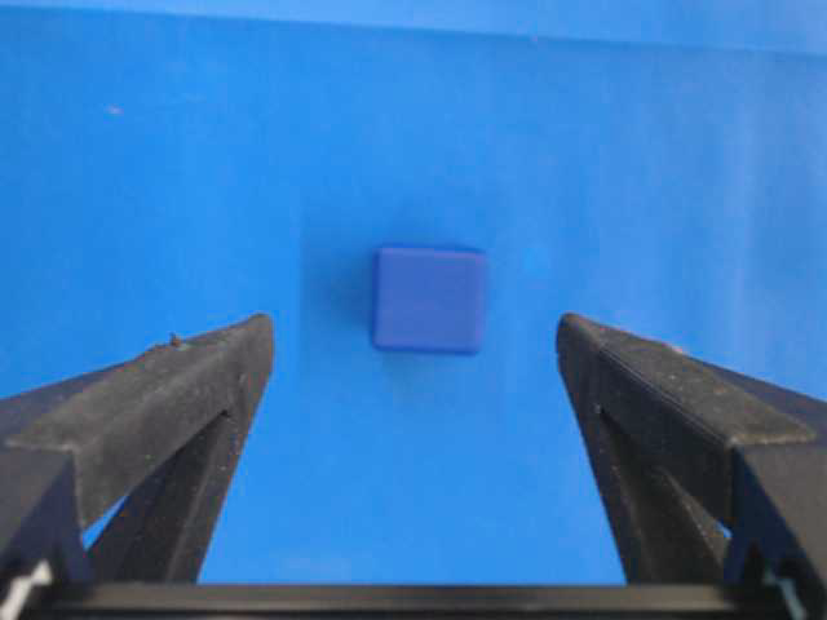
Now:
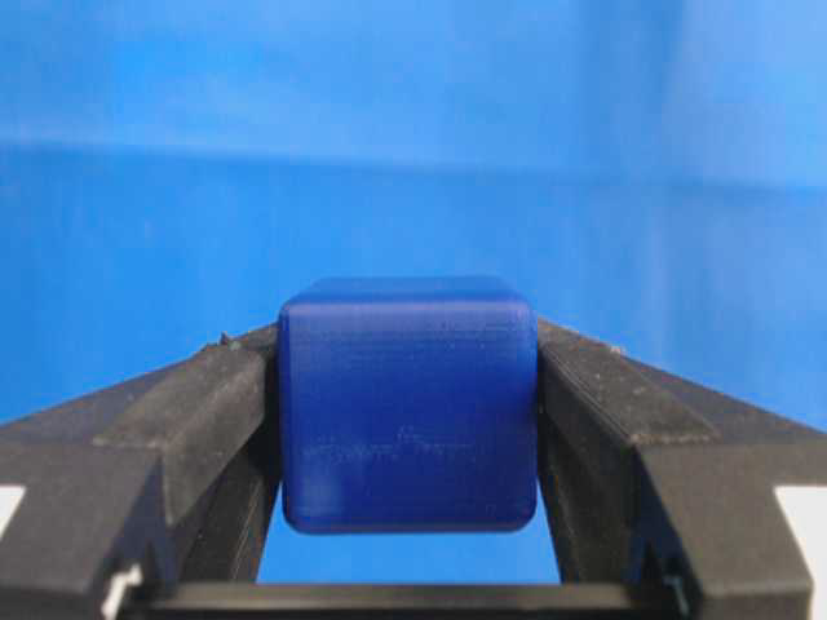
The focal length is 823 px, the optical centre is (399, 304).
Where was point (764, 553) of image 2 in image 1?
on the gripper
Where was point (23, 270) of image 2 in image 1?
out of view
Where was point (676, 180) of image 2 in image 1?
[773, 60]
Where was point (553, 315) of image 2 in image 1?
[614, 228]
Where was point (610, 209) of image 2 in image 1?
[689, 97]
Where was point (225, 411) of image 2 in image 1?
on the gripper
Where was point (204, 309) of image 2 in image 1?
[196, 218]
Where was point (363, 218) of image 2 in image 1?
[387, 107]
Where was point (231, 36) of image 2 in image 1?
out of view
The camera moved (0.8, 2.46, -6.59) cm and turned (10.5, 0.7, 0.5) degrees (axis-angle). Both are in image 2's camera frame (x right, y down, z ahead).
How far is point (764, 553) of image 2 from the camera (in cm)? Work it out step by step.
Match in image 1: it moves with the camera, so can't triangulate
Estimated depth ≈ 8.7 cm
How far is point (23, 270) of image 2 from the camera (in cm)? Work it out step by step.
Match in image 1: out of view, so can't triangulate
Estimated depth ≈ 39.3 cm
